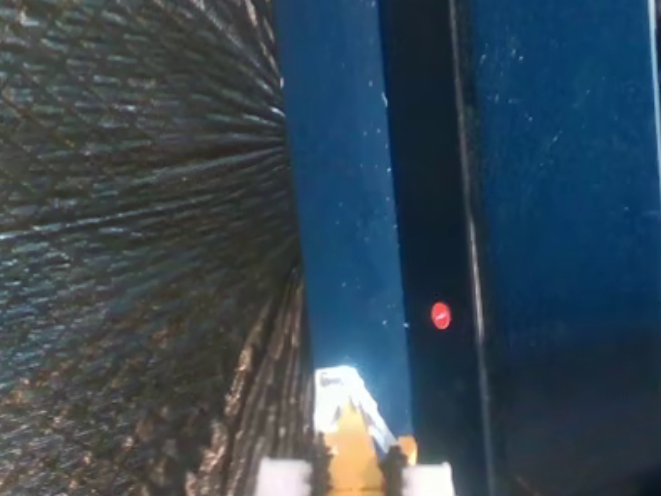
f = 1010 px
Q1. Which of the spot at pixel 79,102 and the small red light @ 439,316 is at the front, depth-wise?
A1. The spot at pixel 79,102

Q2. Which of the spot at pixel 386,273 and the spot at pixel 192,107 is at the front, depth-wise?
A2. The spot at pixel 192,107

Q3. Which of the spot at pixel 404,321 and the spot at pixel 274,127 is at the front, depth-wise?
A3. The spot at pixel 274,127

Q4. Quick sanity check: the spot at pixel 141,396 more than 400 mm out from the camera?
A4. No

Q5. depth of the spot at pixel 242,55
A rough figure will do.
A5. 338 mm

